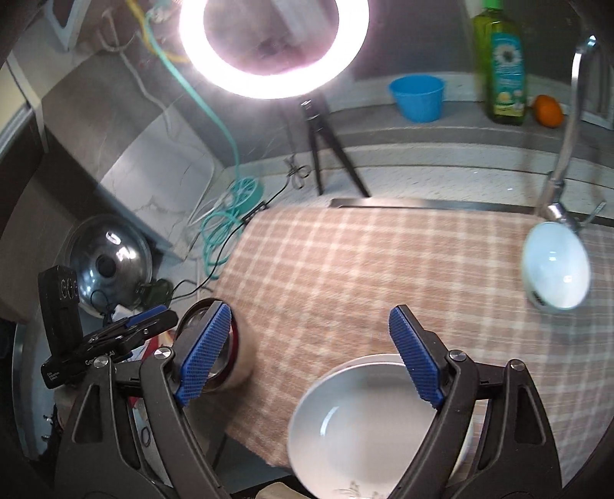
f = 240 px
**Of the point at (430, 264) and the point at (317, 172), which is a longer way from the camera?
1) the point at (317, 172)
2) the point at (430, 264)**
1

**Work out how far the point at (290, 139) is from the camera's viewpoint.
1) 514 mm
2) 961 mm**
1

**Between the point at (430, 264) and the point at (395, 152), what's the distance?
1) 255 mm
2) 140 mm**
1

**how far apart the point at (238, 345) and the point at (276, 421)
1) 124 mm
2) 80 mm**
1

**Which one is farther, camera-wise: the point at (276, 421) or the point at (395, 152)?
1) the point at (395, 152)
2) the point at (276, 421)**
1

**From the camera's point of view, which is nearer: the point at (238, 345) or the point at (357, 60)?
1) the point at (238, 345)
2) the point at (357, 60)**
1

